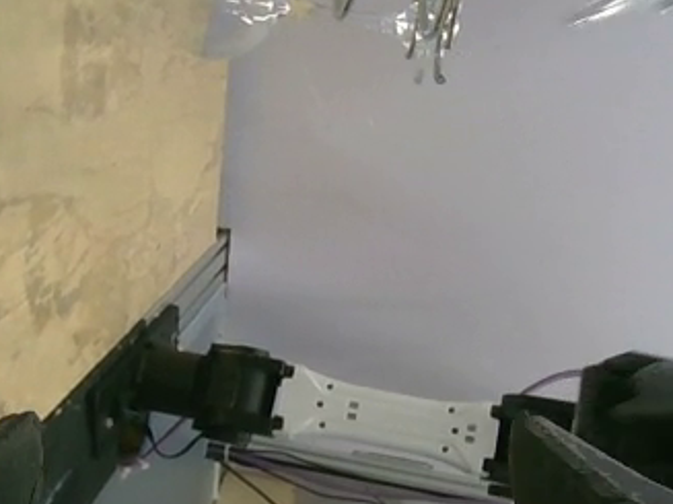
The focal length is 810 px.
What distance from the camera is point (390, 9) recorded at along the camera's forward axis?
89.3 cm

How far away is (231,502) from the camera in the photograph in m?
1.169

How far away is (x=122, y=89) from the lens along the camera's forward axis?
0.645 metres

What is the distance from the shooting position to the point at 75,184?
1.925 feet

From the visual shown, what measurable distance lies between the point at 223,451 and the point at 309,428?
0.450 m

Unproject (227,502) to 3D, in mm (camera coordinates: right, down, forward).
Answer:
(-163, 373, 1171)

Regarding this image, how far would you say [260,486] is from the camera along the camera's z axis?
1.153m

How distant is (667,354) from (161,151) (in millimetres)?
642

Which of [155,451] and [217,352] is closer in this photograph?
[217,352]

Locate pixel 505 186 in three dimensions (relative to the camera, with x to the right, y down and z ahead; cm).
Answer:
(19.4, -7.5, 93.5)

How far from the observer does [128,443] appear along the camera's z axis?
750mm

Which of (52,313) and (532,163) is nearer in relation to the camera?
(52,313)

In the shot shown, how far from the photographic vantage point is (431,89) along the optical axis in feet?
2.999

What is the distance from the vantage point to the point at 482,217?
953mm

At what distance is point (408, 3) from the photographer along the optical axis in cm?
88.8

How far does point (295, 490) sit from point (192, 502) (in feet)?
0.533

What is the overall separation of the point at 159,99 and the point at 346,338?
435mm

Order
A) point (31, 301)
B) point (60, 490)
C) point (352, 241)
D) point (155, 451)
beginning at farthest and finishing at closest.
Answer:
1. point (352, 241)
2. point (155, 451)
3. point (60, 490)
4. point (31, 301)

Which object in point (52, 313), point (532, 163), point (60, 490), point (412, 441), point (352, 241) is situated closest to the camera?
point (52, 313)

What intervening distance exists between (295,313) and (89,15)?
0.544 metres

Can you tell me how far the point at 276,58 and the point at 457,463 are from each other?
1.646 ft

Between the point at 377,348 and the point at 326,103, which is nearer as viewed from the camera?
the point at 326,103

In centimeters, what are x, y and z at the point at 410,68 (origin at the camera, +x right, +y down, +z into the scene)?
(8.2, -20.4, 91.0)
